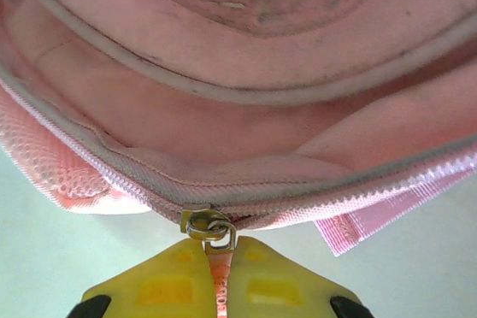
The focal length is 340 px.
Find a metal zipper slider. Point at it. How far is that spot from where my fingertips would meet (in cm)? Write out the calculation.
Where the fingertips would meet: at (220, 259), depth ≈ 9.4 cm
Metal zipper slider: at (204, 224), depth ≈ 8.8 cm
Ahead = object depth - fingertip depth = 8.8 - 9.4 = -0.6 cm
Right of the fingertips ≈ -0.4 cm
Down from the fingertips ≈ -1.1 cm
Total distance = √(ahead² + right² + down²) = √((-0.6)² + (-0.4)² + (-1.1)²) = 1.3 cm
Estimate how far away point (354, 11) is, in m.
0.14
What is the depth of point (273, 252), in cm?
8.2
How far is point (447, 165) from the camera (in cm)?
9.0
